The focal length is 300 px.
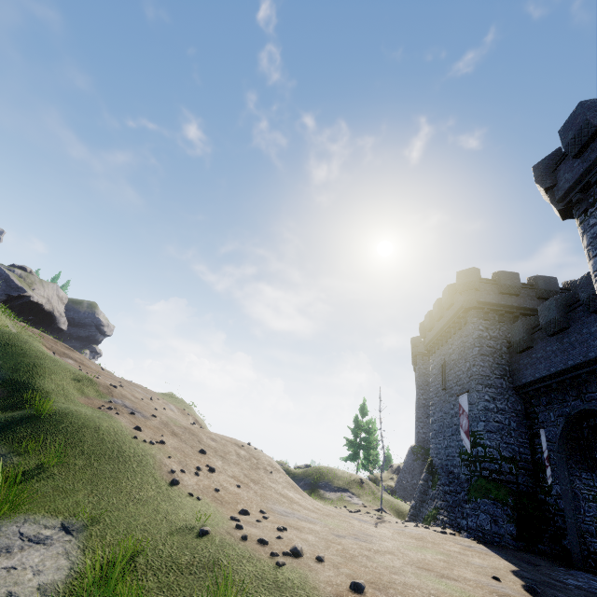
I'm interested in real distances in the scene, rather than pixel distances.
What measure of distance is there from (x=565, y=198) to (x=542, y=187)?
132 cm

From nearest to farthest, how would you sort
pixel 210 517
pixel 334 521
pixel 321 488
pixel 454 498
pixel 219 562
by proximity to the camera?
pixel 219 562 < pixel 210 517 < pixel 334 521 < pixel 454 498 < pixel 321 488

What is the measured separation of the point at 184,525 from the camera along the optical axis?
7.16m

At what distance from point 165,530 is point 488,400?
64.8 feet

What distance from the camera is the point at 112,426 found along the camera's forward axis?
1113 cm

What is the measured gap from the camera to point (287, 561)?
633 cm

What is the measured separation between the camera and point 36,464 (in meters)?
7.96

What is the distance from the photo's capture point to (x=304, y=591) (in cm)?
534

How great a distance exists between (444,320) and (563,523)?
14904 millimetres

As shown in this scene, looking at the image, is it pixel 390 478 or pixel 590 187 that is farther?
pixel 390 478

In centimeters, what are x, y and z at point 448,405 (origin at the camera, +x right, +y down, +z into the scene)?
(1206, 860, 2405)

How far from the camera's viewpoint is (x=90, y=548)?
5738 millimetres

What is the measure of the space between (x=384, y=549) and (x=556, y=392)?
13.9 meters

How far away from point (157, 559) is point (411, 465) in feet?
148

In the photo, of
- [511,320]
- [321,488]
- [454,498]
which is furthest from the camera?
[321,488]

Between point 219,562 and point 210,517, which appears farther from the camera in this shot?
point 210,517

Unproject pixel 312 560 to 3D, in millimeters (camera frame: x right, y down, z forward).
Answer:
(320, 5783, 6598)

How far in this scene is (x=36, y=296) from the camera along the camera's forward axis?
5562 centimetres

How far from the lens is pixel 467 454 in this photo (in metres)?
19.6

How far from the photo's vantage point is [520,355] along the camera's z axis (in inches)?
755

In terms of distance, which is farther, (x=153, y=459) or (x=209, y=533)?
(x=153, y=459)

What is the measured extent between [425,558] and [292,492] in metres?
6.70

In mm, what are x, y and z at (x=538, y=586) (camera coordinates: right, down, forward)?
(6934, 8308, 8617)
